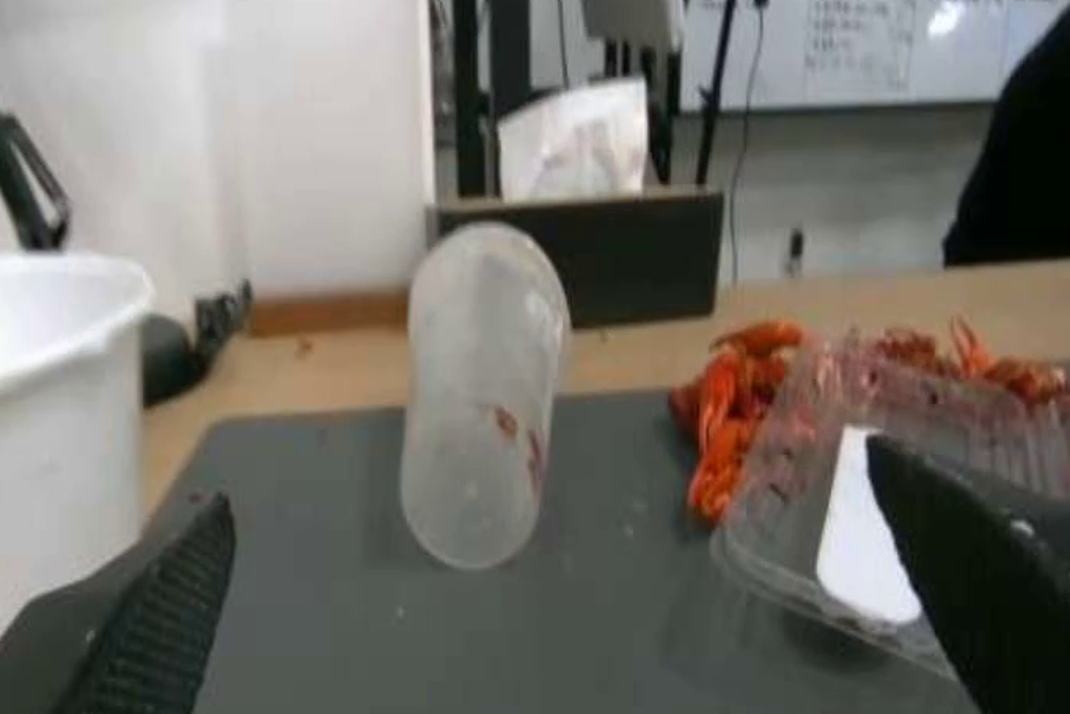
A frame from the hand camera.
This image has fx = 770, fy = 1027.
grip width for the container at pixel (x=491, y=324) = 0.061 m
